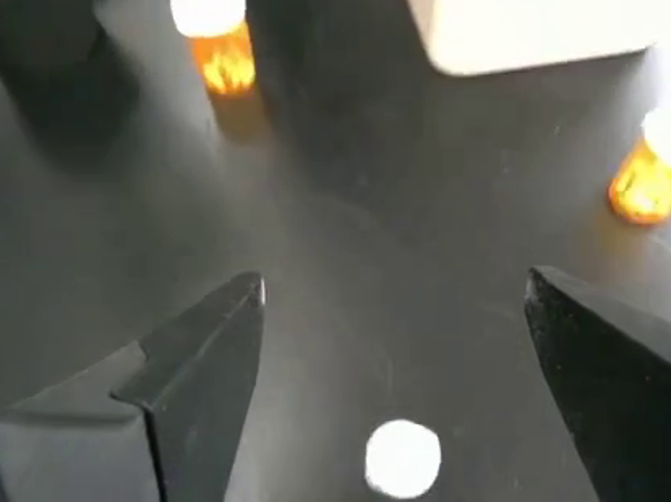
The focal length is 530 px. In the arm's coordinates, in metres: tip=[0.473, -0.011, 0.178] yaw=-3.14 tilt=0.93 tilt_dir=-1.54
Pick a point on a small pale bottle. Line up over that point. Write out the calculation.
Small pale bottle: pixel (402, 455)
Where the gripper would land: (393, 418)
Offset right in the image ≈ 0.003 m
Offset up in the image ≈ -0.014 m
Image right, in the arm's axes = (cos(yaw), sin(yaw)) = (cos(-3.14), sin(-3.14)) = (-1.000, -0.002)
Image up, in the arm's axes = (-sin(yaw), cos(yaw)) = (0.002, -1.000)
Move = offset right × image right + offset up × image up = 0.003 × (-1.000, -0.002) + (-0.014) × (0.002, -1.000) = (-0.003, 0.014) m
New position = tip + move = (0.473, -0.011) + (-0.003, 0.014) = (0.470, 0.003) m
Distance to move = √((-0.003)² + 0.014²) = 0.014 m
Lined up already (within 0.02 m)? 0.014 < 0.02, so yes
